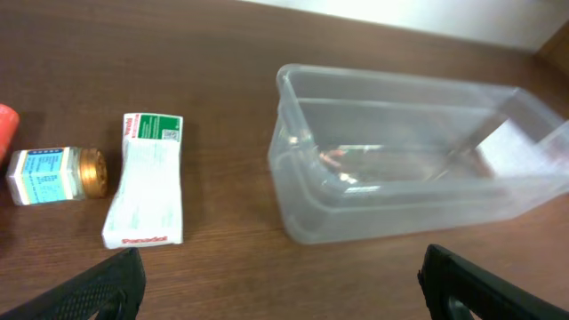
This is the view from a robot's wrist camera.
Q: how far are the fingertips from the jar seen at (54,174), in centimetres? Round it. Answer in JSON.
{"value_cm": 19}
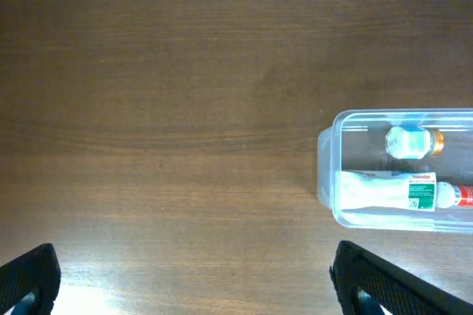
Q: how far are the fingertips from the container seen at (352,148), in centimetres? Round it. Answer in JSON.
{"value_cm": 39}
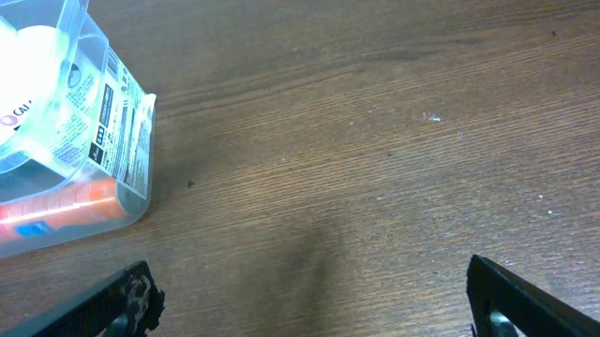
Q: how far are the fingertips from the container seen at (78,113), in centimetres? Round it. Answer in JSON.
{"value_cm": 14}
